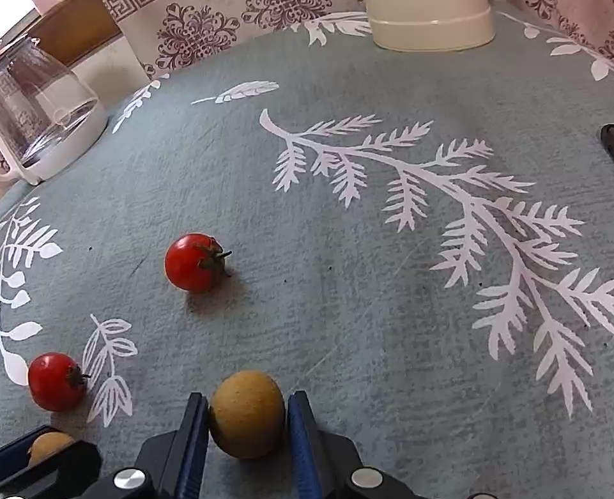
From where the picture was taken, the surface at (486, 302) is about 129 millimeters away.
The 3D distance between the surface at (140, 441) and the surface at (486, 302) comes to 141 millimeters.
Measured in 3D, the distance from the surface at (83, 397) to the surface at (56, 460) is 54 millimeters.
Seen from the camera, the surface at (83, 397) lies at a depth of 155 millimeters.
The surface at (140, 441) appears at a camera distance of 130 millimeters.
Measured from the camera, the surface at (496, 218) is 154 millimeters away.
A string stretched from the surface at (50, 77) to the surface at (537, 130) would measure 535 millimeters.
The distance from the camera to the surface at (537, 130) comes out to 188 millimeters.
